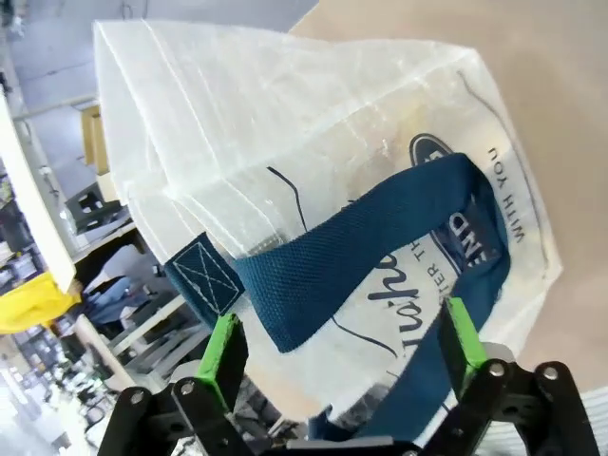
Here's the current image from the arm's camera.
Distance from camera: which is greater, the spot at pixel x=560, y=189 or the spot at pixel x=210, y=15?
spot at pixel x=210, y=15
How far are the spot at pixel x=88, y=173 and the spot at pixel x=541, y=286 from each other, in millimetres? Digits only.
3122
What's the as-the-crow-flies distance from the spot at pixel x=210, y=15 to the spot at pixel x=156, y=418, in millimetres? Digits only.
1734
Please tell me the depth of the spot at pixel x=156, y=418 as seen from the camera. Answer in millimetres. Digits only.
80
